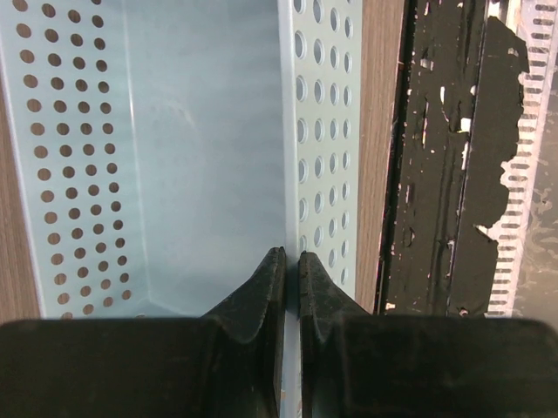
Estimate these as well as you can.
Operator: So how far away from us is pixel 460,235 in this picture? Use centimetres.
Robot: 34 centimetres or so.
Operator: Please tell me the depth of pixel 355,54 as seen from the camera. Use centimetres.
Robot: Roughly 18 centimetres.
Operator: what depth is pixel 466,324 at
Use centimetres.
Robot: Roughly 3 centimetres from the viewpoint.
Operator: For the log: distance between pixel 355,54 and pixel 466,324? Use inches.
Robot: Approximately 7 inches.
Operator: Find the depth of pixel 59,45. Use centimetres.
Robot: 23 centimetres from the camera.
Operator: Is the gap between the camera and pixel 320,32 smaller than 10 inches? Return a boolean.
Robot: true
